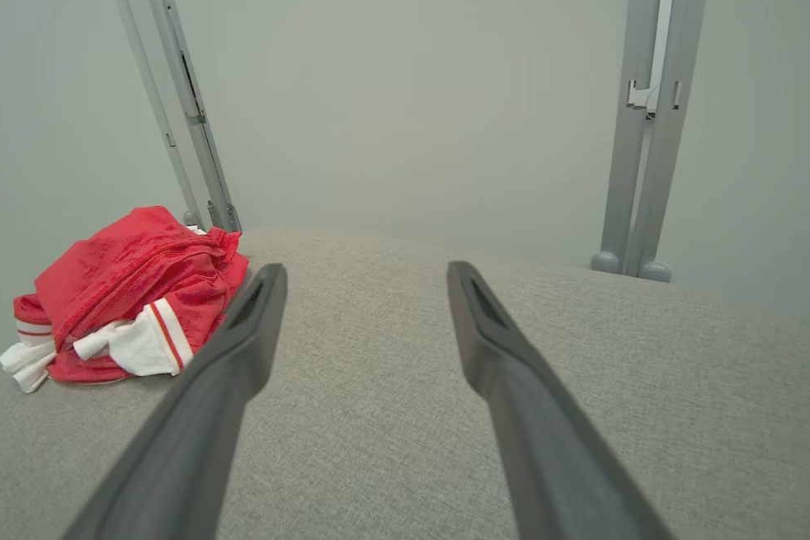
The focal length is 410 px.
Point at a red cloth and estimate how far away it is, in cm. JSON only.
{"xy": [144, 260], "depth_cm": 36.6}
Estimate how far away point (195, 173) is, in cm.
114.6
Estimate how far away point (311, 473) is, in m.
0.242
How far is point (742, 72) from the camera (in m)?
0.475
